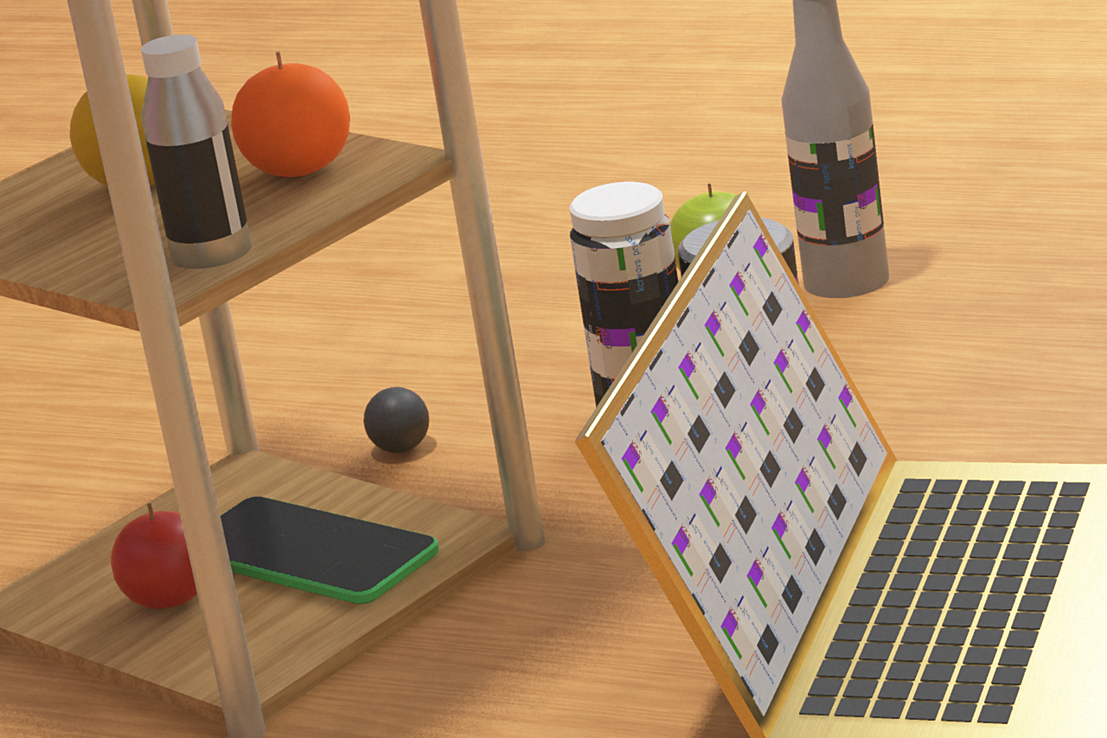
Say which is nearer to the lens: the ball seen at [396, 419] or the bottle seen at [191, 157].
Answer:
bottle
Would the laptop seen at [843, 530] be more than 9.8 ft from the camera in this shot? Return a boolean.
Answer:
False
Can you tell how far the phone seen at [321, 550] is from the camera (feet)? Digits only.
Answer:
6.2
From the viewpoint of this shot, is point [882, 124] under 4.1 ft away? Return a boolean.
Answer:
False
camera to point [836, 494] distance pls
Use feet. Digits only.
Answer:
5.9
What depth does the camera see point [491, 344] at (feet)? Digits only.
Answer:
6.0
Is point [1009, 623] farther from the camera than point [551, 334], or is it the other way around?
Answer:
point [551, 334]
